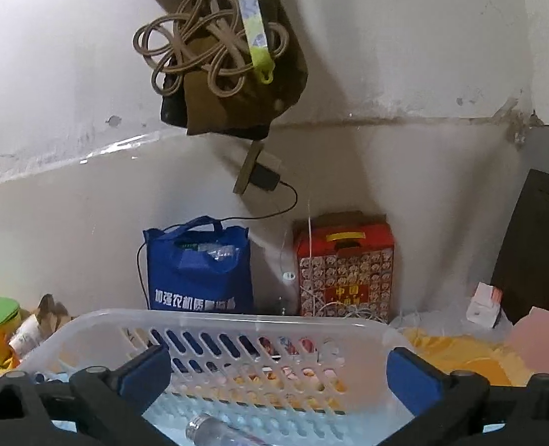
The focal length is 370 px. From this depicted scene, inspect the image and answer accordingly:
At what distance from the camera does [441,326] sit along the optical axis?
94.9 cm

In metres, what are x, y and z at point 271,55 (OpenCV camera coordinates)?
(-0.007, -0.273, 0.559)

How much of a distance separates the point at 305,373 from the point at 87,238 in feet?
2.647

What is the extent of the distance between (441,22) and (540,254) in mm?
684

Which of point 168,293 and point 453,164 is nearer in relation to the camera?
point 168,293

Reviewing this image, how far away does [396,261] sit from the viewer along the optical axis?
99.7 cm

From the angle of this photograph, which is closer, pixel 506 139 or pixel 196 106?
pixel 196 106

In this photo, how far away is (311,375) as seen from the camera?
10.25 inches

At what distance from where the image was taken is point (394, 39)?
0.829 metres

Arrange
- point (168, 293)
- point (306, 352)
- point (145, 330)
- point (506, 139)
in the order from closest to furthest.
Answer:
point (306, 352) < point (145, 330) < point (168, 293) < point (506, 139)

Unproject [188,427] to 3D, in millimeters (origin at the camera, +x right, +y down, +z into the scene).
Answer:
(-73, 167, 266)

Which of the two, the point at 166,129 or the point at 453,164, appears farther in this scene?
the point at 453,164

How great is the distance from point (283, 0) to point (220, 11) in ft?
0.969

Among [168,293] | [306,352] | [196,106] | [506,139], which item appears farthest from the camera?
[506,139]

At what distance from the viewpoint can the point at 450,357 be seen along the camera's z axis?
2.212ft

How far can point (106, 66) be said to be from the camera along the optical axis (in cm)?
77.8

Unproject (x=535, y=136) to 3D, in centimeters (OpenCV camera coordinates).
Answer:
(78.4, -28.9, 90.0)

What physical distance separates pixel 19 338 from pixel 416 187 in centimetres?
116.1

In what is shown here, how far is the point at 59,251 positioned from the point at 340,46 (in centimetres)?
89.4

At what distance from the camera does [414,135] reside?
2.952 feet

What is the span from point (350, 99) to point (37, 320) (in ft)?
3.331

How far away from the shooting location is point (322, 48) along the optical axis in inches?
32.46

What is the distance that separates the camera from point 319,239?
91.9 centimetres
